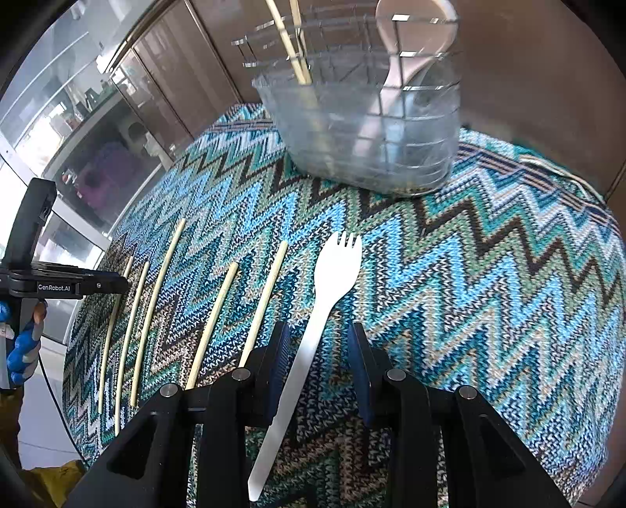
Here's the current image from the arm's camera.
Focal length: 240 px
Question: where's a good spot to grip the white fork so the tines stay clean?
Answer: by its long handle

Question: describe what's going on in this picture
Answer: a black gripper is reaching over a surface covered with a zigzag patterned cloth in blues, greens and browns. a white fork and several thin pale sticks lie on the cloth, and a container with a wire rim holds a pink utensil and more sticks at the back. another black device and part of a blue-gloved hand show at the left edge.

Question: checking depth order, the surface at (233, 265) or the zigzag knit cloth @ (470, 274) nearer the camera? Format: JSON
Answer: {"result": "zigzag knit cloth @ (470, 274)"}

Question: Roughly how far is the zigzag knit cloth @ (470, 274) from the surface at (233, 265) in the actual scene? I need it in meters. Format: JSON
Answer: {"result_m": 0.164}

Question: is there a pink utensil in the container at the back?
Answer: yes, a pink one is standing in it.

